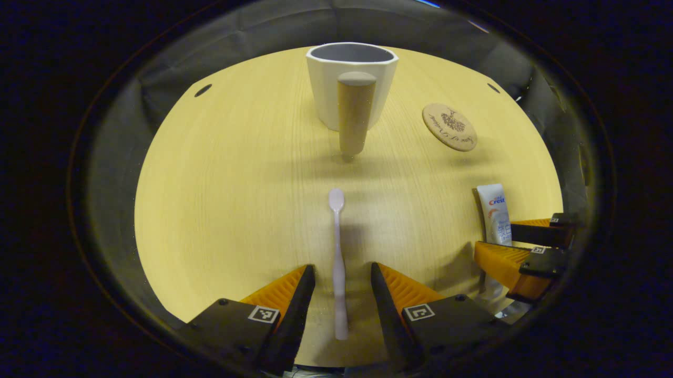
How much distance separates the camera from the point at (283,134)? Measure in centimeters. 17.3 cm.
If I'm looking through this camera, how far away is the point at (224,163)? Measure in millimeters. 165 mm.
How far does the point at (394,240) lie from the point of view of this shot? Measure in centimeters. 14.3 cm.
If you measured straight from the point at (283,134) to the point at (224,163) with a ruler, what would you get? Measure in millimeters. 83 mm.
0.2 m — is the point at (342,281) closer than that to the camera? Yes.
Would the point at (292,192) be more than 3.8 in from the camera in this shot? Yes.
